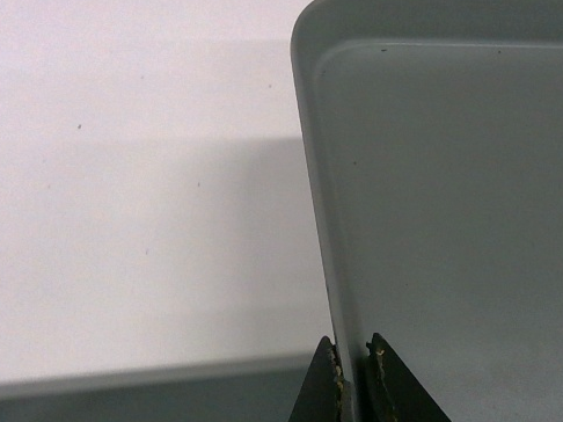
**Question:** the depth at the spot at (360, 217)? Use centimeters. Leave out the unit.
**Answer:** 12

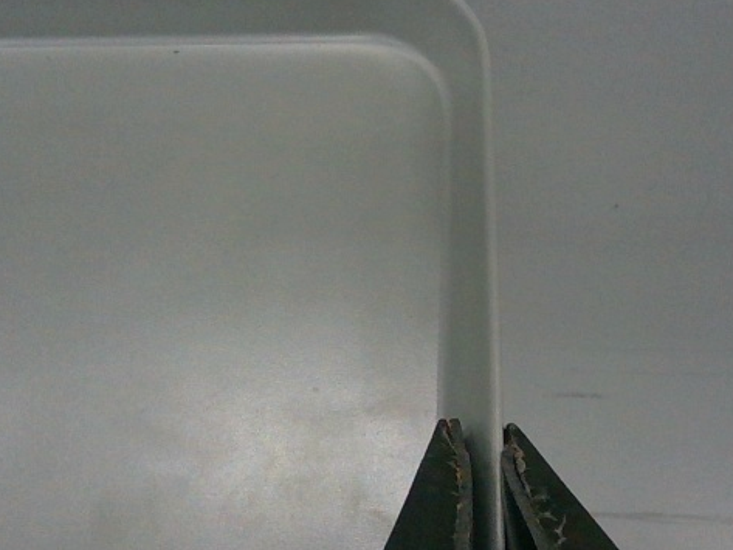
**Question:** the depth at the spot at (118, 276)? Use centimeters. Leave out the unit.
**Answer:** 13

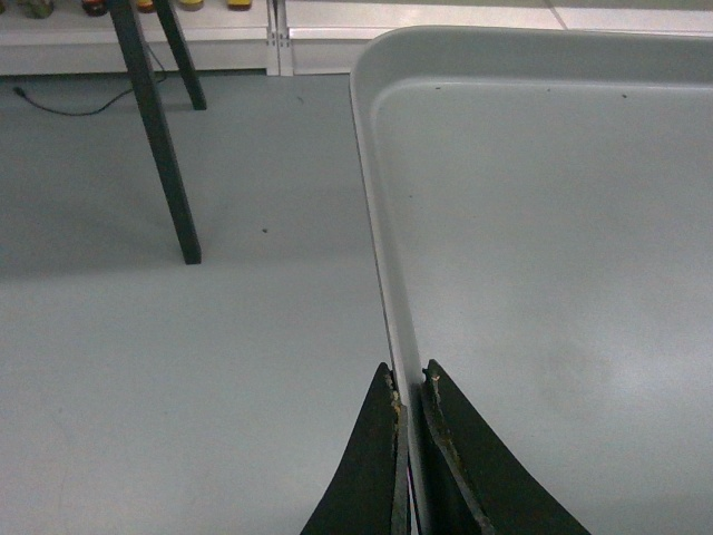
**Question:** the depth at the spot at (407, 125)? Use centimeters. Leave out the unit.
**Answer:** 15

